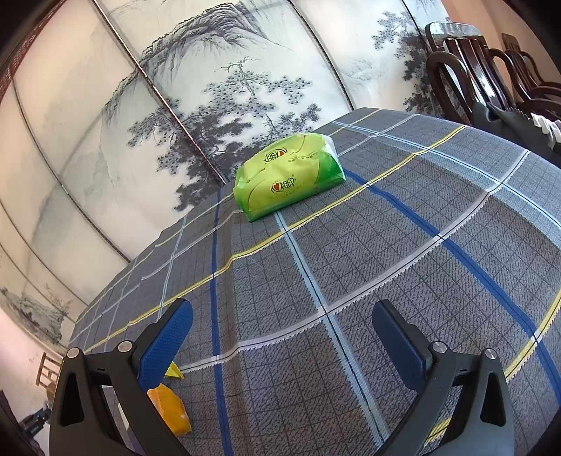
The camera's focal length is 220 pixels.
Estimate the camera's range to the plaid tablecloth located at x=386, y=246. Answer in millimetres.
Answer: 156 millimeters.
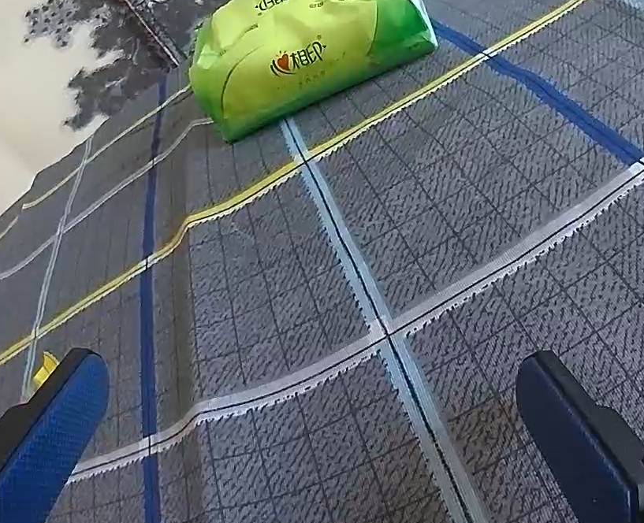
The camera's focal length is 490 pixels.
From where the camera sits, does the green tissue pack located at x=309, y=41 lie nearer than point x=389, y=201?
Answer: No.
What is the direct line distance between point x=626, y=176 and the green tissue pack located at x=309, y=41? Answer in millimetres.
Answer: 168 millimeters.
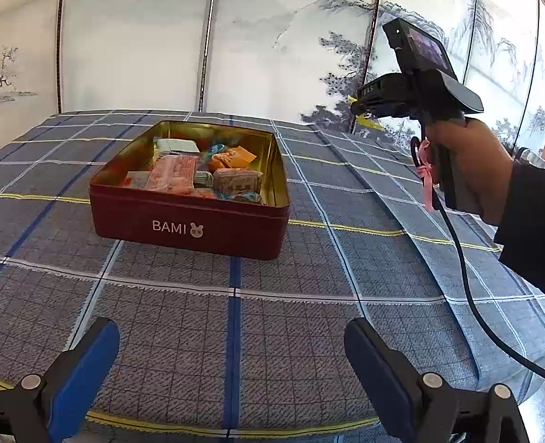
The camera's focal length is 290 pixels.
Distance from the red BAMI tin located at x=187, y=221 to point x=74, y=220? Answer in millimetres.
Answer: 130 millimeters.
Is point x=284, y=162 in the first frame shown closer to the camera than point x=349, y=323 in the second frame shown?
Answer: No.
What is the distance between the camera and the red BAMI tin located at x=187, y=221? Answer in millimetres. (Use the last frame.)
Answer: 225 millimeters.
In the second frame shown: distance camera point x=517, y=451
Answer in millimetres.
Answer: 111 millimeters.
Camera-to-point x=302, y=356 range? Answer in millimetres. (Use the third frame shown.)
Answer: 174 millimeters.
